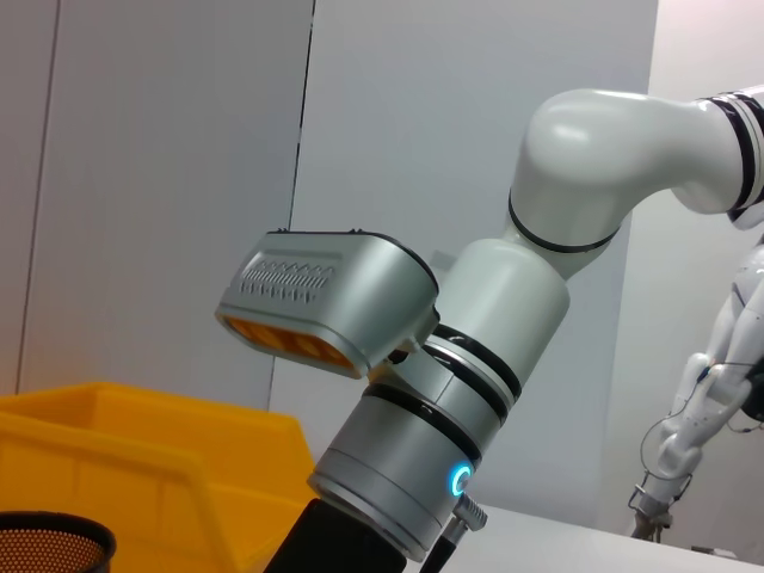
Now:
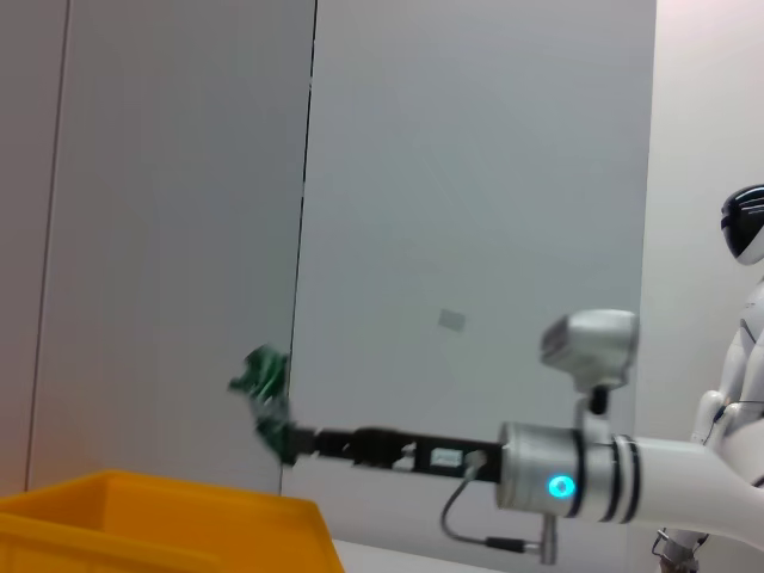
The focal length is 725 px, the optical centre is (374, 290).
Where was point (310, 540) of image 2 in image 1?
[290, 453]
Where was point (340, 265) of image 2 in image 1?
[335, 202]
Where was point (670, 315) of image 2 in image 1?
[664, 277]
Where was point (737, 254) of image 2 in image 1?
[733, 219]
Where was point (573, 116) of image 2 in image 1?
[574, 60]
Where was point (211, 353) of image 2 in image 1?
[203, 279]
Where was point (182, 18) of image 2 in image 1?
out of view
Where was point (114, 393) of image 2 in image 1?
[105, 308]
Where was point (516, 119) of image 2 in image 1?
[517, 61]
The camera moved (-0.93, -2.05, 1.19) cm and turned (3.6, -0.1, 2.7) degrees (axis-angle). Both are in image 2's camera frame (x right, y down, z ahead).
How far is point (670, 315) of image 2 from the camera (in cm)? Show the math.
Same point in image 1: (664, 277)
Lens distortion: small
Without the rotation = (664, 277) rotated by (-3.6, 0.1, -2.7) degrees = (666, 309)
Shift in y = 309 - 315 = -6 px, too small to triangulate
Estimated depth: about 238.4 cm
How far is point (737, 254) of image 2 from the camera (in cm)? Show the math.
Same point in image 1: (733, 219)
Lens distortion: small
Without the rotation = (733, 219) rotated by (-3.6, 0.1, -2.7) degrees = (730, 248)
Shift in x = 730 - 737 = -7 px, too small to triangulate
Estimated depth: about 200.8 cm
